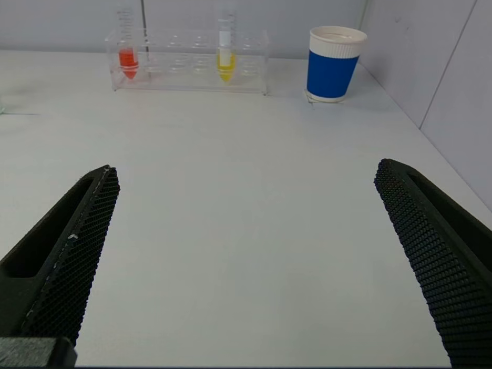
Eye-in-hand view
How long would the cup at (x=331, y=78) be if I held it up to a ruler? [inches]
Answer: 4.4
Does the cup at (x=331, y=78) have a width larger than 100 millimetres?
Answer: No
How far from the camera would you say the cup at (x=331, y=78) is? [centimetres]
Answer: 47.9
